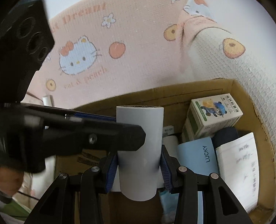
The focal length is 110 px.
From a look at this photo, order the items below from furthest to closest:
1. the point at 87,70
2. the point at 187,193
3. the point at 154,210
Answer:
the point at 87,70
the point at 154,210
the point at 187,193

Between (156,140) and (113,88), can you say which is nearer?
(156,140)

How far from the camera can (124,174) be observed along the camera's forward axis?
8.8 cm

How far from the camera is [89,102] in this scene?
0.438 m

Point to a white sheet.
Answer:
(240,167)

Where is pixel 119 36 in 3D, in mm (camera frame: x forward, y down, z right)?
(329, -270, -65)

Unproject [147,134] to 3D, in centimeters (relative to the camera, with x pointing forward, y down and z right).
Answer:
(8.5, 1.7, 0.8)

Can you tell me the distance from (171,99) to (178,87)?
2.2 cm

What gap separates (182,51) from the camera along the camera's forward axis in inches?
12.67

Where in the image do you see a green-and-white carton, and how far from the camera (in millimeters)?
(213, 113), 129 millimeters

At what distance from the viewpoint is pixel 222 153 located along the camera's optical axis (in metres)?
0.104

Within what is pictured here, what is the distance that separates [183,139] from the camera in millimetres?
213

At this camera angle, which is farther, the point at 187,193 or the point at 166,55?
the point at 166,55

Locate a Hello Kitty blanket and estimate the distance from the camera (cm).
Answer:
(104,49), 35.8 cm

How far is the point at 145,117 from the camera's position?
84mm

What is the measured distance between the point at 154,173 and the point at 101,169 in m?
0.048

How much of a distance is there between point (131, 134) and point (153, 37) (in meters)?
0.384

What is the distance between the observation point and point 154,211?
0.572 ft

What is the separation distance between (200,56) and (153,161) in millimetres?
278

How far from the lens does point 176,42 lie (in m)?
0.319

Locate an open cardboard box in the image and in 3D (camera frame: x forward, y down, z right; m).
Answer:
(173, 94), at (0.152, -0.025, 0.051)
